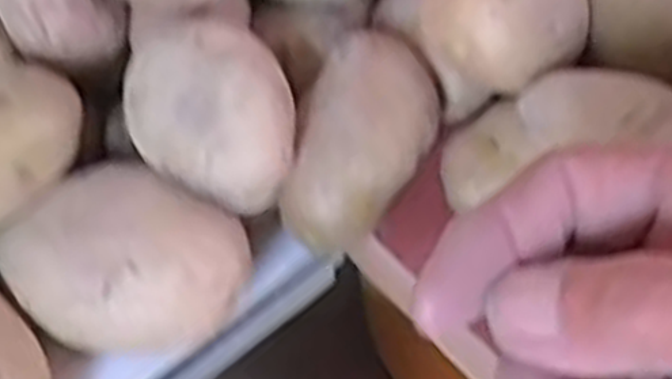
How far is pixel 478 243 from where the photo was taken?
0.768 ft

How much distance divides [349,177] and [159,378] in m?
0.10

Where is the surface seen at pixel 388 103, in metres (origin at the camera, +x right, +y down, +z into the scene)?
(0.019, -0.031, 0.392)

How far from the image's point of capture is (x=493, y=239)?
23.4cm

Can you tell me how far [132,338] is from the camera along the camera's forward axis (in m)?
0.39

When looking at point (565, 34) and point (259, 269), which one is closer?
point (565, 34)

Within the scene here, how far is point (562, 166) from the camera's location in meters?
0.24

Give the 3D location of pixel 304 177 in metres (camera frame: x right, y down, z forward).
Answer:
(-0.011, -0.005, 0.394)

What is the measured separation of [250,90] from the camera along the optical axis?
380 millimetres

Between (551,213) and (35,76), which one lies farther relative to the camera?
(35,76)

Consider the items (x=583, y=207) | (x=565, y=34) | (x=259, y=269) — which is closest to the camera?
(x=583, y=207)

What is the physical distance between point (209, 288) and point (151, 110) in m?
0.07

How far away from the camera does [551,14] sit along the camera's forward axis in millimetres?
369

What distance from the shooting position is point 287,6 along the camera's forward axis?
0.43m

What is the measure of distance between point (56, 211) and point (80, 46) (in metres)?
0.06

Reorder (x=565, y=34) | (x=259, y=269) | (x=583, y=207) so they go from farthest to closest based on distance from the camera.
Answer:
(x=259, y=269) → (x=565, y=34) → (x=583, y=207)

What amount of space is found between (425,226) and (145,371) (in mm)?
116

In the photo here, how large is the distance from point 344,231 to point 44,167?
0.350ft

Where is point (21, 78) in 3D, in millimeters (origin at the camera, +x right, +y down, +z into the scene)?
(-108, -39, 387)

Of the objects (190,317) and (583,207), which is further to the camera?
(190,317)

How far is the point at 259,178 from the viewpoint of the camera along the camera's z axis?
0.38 m

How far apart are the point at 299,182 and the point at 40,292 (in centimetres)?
9.6

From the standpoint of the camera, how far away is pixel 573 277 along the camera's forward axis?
0.22 m
